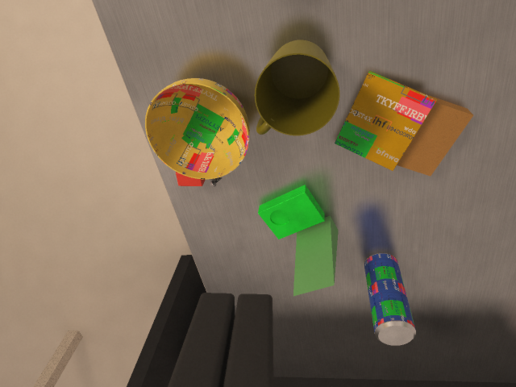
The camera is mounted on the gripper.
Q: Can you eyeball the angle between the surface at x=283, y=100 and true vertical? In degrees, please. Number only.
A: 6
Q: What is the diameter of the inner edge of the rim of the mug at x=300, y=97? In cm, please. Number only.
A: 8.2
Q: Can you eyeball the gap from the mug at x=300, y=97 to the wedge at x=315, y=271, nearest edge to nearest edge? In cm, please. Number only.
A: 18.2
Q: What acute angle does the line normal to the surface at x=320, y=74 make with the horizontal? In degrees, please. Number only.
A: 90
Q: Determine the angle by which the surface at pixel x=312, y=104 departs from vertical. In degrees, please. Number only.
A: 5
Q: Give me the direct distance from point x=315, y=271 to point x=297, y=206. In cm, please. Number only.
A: 9.8
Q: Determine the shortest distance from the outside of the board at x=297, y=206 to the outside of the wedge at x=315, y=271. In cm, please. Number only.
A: 0.5
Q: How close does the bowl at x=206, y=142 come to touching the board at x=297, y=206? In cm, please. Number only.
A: 10.2
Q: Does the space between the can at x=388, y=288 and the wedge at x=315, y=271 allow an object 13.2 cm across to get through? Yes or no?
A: No
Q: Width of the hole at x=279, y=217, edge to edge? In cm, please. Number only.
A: 3.0
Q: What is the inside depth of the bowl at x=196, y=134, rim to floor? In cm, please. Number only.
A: 6.2
